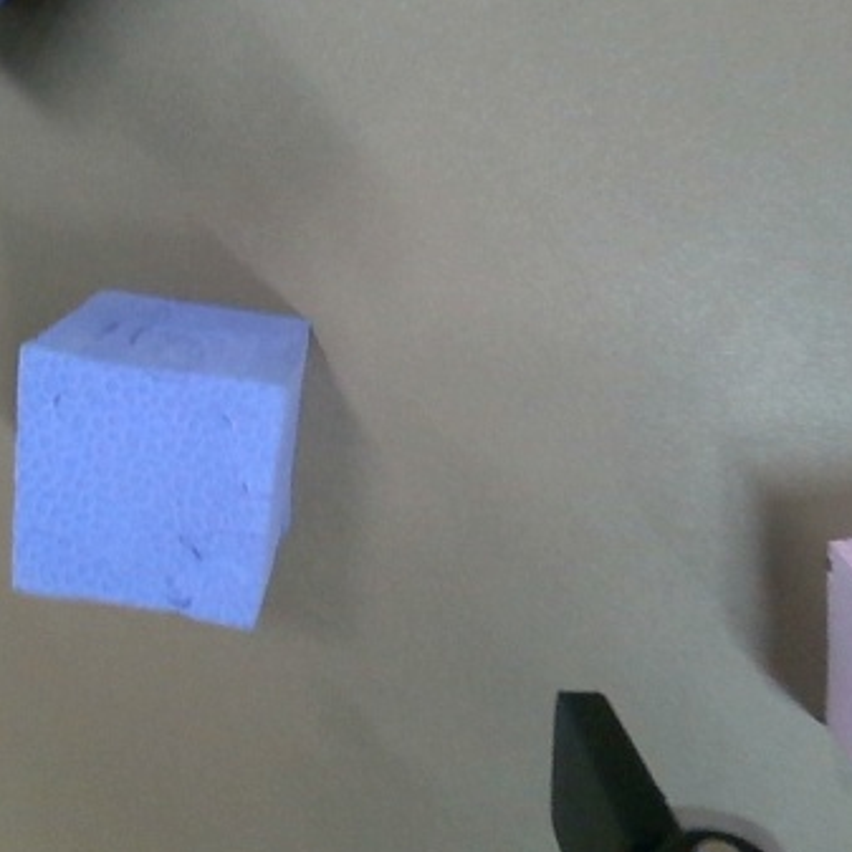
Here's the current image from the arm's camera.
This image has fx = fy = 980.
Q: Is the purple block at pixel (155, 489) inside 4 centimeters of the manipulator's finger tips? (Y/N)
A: N
